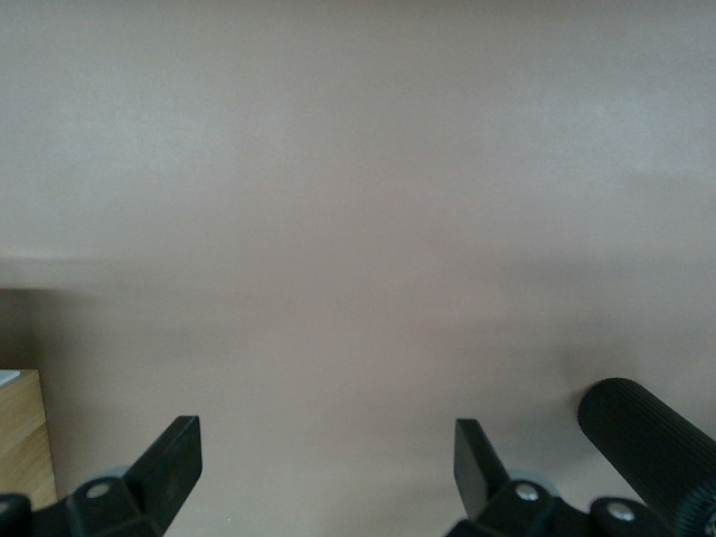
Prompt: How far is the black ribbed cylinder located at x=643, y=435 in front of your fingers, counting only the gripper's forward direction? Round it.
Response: 0.28 m

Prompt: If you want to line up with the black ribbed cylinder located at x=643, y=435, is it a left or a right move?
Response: right

